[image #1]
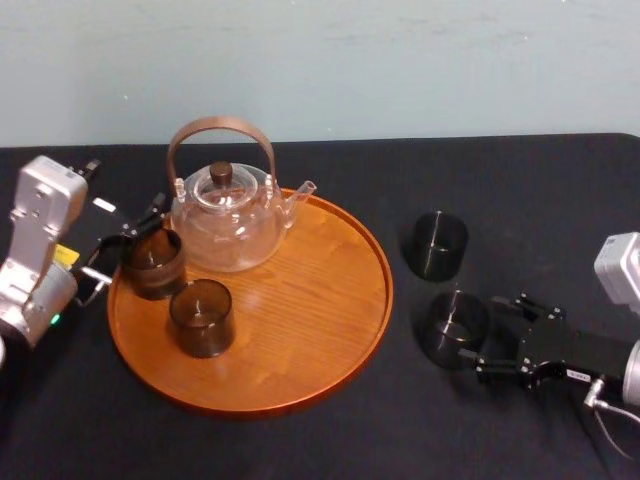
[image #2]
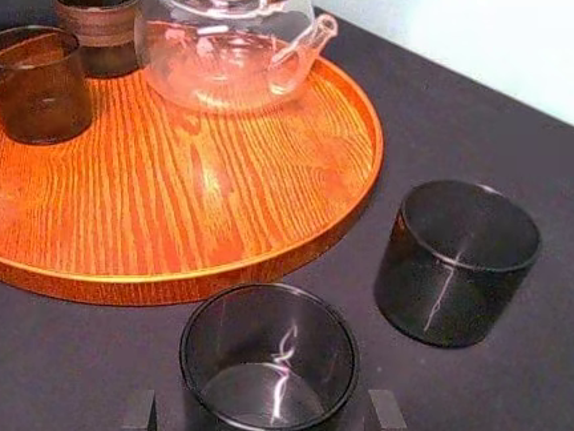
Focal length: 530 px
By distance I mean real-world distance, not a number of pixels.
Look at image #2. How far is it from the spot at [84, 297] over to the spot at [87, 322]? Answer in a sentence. The estimated distance from the spot at [87, 322] to the spot at [84, 297] is 13 mm.
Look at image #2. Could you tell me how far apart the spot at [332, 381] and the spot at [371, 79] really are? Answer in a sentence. The actual distance between the spot at [332, 381] and the spot at [371, 79] is close to 334 mm.
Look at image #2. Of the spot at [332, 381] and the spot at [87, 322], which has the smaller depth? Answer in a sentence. Of the spot at [332, 381] and the spot at [87, 322], the camera is closer to the spot at [332, 381].
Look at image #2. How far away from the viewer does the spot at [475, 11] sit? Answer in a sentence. The camera's distance to the spot at [475, 11] comes out to 490 mm.
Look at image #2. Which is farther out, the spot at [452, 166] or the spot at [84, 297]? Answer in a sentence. Comparing how far the spot at [452, 166] and the spot at [84, 297] are from the camera, the farther is the spot at [452, 166].
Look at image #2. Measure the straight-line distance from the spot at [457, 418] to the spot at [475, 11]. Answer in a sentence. The distance from the spot at [457, 418] to the spot at [475, 11] is 383 mm.
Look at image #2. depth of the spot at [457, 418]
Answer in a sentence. Measured from the camera, the spot at [457, 418] is 236 mm away.
